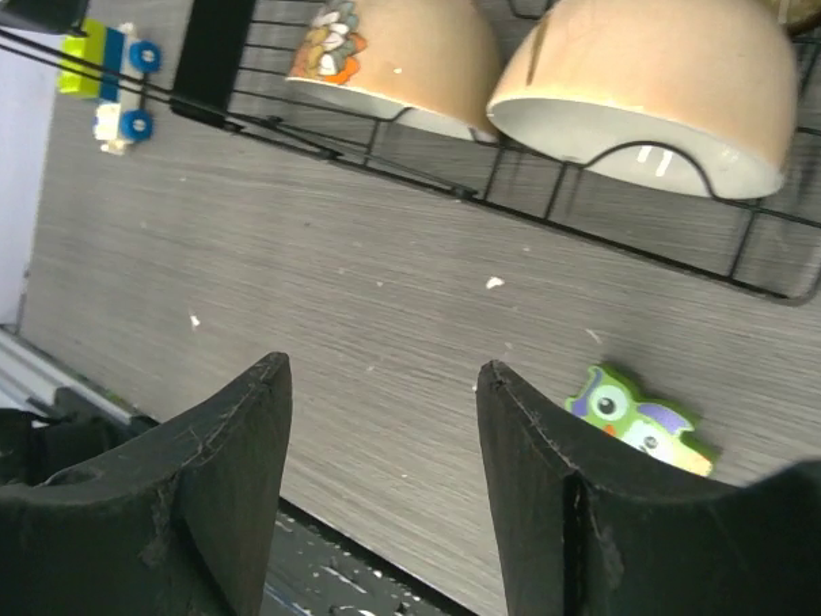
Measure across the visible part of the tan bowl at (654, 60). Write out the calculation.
True span: about 9.2 cm
Edge pixels: (527, 39), (795, 100)
Apparent span = sqrt((795 - 527)^2 + (100 - 39)^2) = 275 px
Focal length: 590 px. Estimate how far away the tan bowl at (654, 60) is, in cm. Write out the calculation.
Depth = focal length * true span / apparent span = 590 * 9.2 / 275 = 19.7 cm
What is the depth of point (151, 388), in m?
0.54
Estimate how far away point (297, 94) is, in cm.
43.9
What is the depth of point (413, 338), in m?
0.38
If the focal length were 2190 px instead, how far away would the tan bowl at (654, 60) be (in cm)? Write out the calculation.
Depth = focal length * true span / apparent span = 2190 * 9.2 / 275 = 73.3 cm
